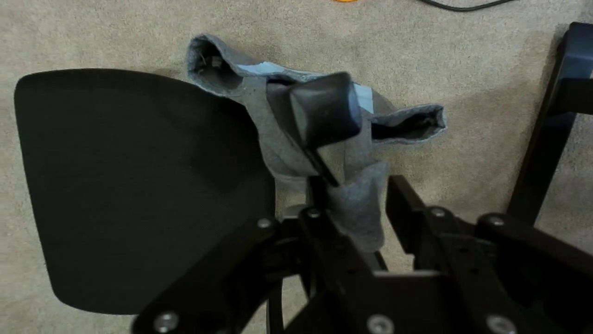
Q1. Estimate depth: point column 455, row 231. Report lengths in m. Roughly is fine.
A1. 0.12 meters.

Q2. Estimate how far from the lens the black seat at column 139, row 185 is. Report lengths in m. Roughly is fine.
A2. 0.58 meters.

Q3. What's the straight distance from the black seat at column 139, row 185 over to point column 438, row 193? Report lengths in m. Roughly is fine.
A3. 0.85 meters.

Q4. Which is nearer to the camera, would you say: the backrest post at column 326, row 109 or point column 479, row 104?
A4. The backrest post at column 326, row 109.

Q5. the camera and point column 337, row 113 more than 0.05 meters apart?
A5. Yes.

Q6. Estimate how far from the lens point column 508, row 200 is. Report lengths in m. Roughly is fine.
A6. 1.04 meters.

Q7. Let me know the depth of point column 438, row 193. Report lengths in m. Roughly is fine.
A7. 1.05 meters.

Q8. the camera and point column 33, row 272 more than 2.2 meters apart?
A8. No.

